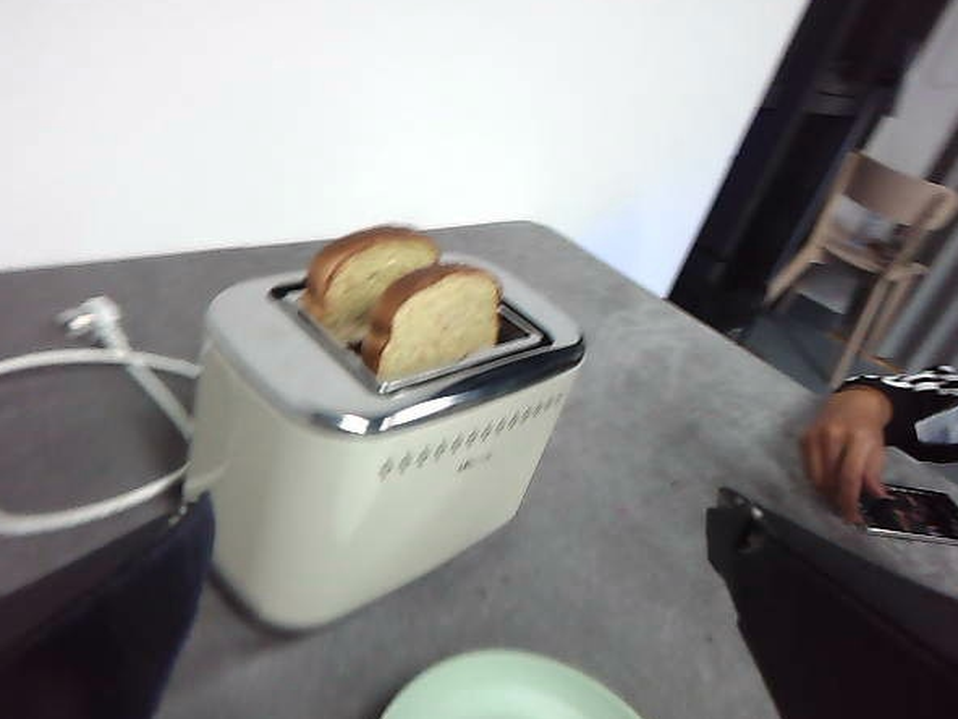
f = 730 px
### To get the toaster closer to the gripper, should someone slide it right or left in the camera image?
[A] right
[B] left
A

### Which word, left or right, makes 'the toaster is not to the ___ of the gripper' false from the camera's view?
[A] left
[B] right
A

